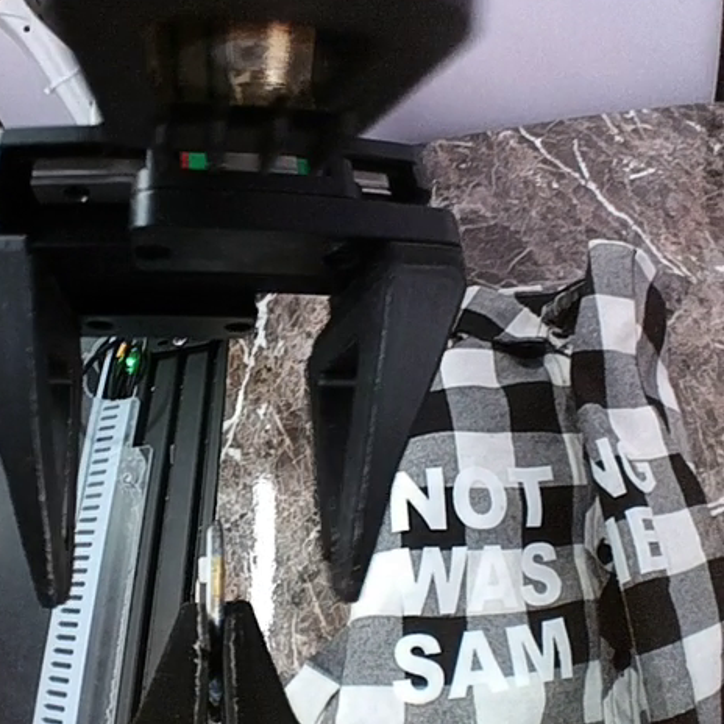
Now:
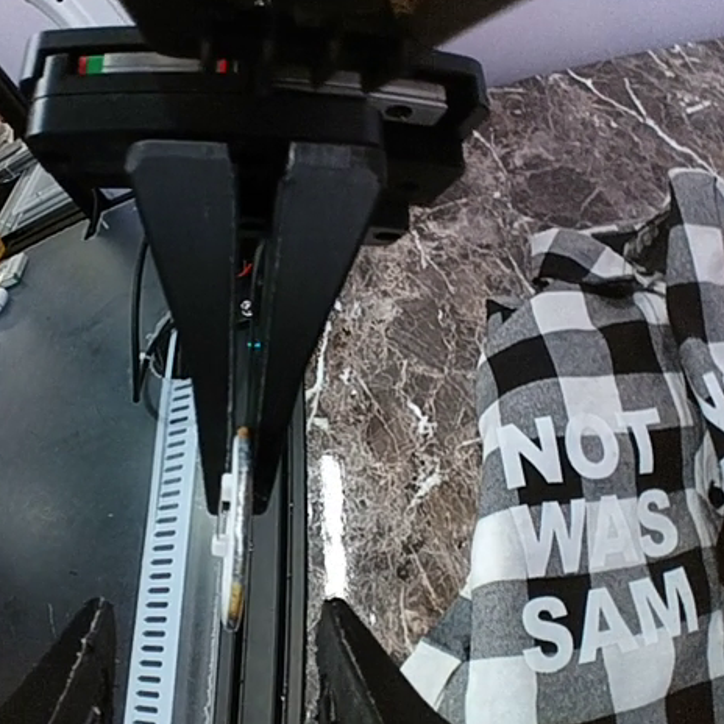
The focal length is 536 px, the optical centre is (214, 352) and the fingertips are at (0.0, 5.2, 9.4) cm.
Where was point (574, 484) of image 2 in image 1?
[458, 532]
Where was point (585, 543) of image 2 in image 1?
[464, 588]
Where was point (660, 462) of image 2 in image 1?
[549, 517]
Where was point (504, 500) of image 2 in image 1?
[387, 541]
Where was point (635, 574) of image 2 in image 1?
[513, 621]
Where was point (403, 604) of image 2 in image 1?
[294, 629]
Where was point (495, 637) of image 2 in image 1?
[366, 667]
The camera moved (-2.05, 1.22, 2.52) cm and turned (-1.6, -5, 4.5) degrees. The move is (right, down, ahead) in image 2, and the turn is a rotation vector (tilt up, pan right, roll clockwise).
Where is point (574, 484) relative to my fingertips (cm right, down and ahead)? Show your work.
In image 1: (458, 532)
Lens distortion: too large to triangulate
Estimated depth ≈ 21.9 cm
Right of the camera ≈ 17.9 cm
Down from the camera ≈ 6.6 cm
Offset = (right, down, depth) - fingertips = (17.9, 6.6, 21.9) - (0.0, 5.2, 9.4) = (17.9, 1.4, 12.5) cm
If I closed now, would that point be between the fingertips? no
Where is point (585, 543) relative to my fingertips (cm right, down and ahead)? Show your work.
In image 1: (464, 588)
Lens distortion: too large to triangulate
Estimated depth ≈ 20.7 cm
Right of the camera ≈ 18.2 cm
Down from the camera ≈ 9.4 cm
Offset = (right, down, depth) - fingertips = (18.2, 9.4, 20.7) - (0.0, 5.2, 9.4) = (18.2, 4.2, 11.3) cm
If I closed now, would that point be between the fingertips? no
